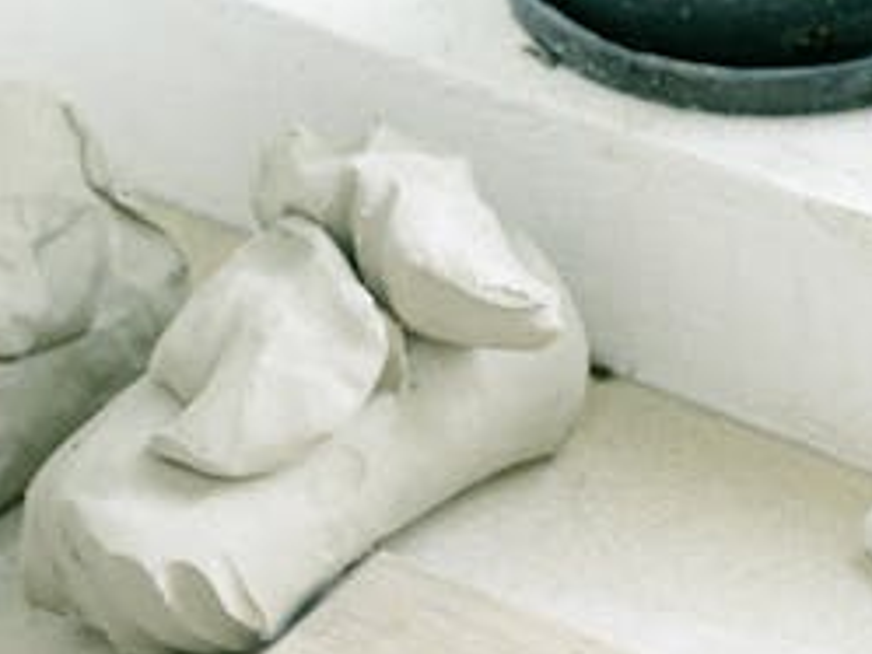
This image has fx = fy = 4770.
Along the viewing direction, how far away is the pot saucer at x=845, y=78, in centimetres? 166.7 cm
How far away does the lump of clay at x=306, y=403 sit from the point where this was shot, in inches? 63.2 in
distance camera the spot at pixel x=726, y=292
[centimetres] 169.6 cm
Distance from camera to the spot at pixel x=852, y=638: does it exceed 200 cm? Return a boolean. False
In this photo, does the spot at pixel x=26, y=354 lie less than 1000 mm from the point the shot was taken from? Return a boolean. False
